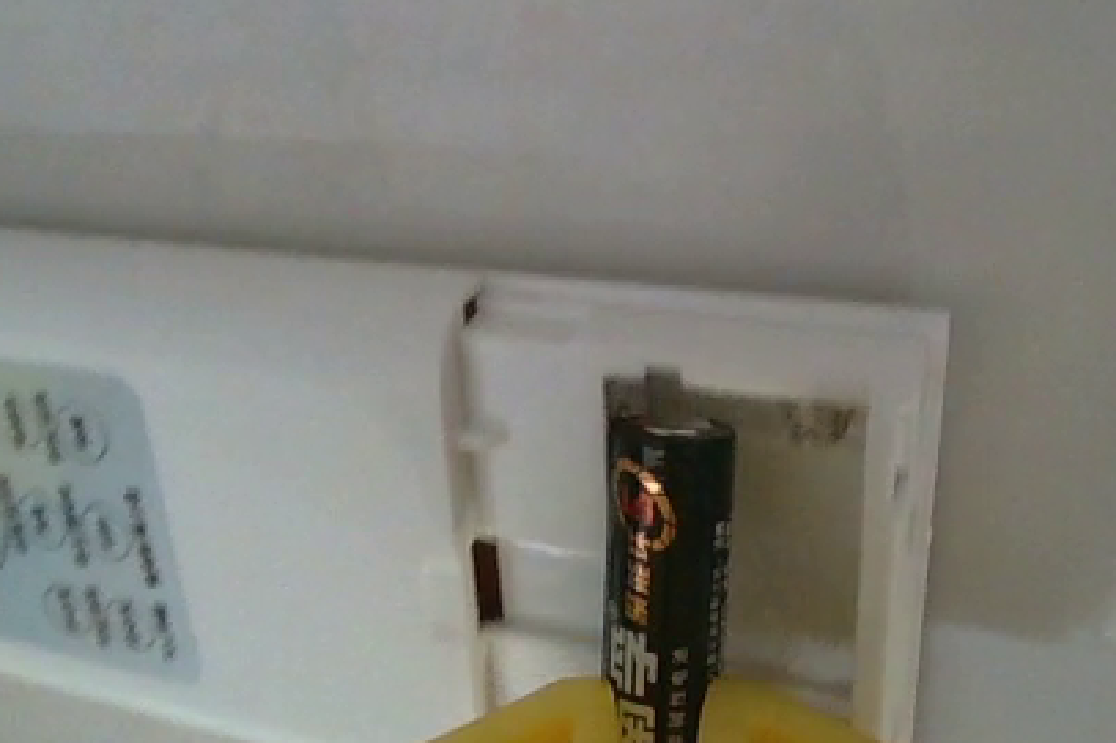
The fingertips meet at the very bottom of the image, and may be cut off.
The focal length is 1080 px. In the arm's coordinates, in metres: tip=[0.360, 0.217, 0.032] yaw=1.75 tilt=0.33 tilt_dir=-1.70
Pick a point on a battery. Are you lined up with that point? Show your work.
Battery: at (670, 472)
Going straight down, the gripper lands at: (714, 631)
Error right in the picture ≈ 0.001 m
Error up in the picture ≈ 0.027 m
Picture right, in the arm's axes = (cos(yaw), sin(yaw)) = (cos(1.75), sin(1.75)) = (-0.178, 0.984)
Picture up, in the arm's axes = (-sin(yaw), cos(yaw)) = (-0.984, -0.178)
Move = error right × picture right + error up × picture up = 0.001 × (-0.178, 0.984) + 0.027 × (-0.984, -0.178) = (-0.027, -0.004) m
Goal = tip + move = (0.360, 0.217) + (-0.027, -0.004) = (0.333, 0.213) m
Length of the move = √((-0.027)² + (-0.004)²) = 0.027 m
Lined up (within 0.02 m)? 0.027 ≥ 0.02, so no
